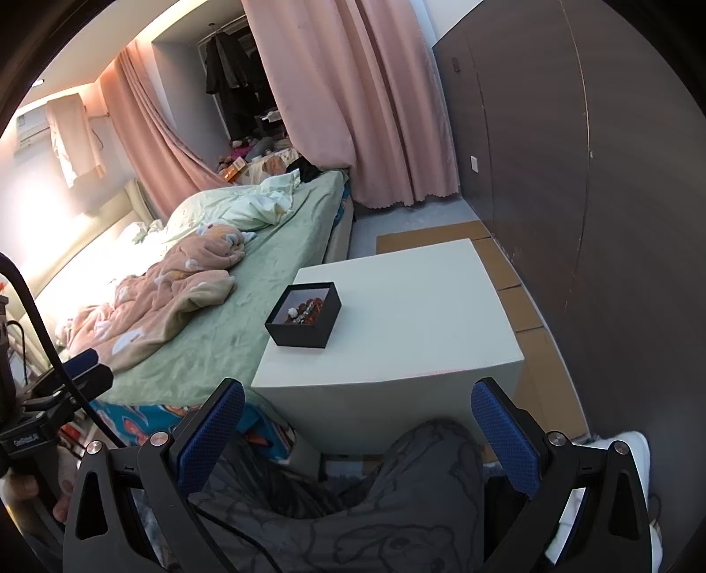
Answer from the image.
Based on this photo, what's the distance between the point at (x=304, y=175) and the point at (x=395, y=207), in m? The direct distance between the point at (x=304, y=175) and the point at (x=395, y=207) works out to 0.769 m.
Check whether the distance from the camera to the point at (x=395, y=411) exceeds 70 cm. nope
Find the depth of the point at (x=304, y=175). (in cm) The point at (x=304, y=175) sits 153.7 cm from the camera.
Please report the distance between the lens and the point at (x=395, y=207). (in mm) The point at (x=395, y=207) is at a depth of 1986 mm.
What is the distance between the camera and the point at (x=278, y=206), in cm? In this image, the depth of the point at (x=278, y=206) is roughly 100.3 cm.
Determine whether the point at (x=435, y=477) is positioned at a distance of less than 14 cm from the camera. nope
